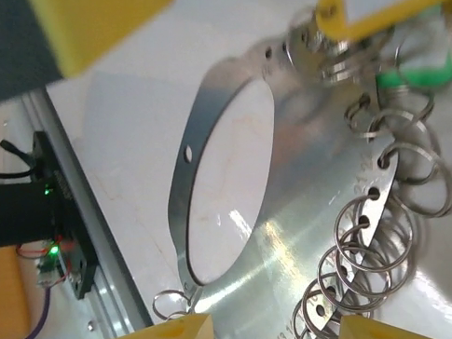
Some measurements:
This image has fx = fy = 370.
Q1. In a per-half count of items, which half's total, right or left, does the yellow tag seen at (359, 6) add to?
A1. right

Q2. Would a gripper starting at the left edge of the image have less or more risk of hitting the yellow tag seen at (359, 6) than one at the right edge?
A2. less

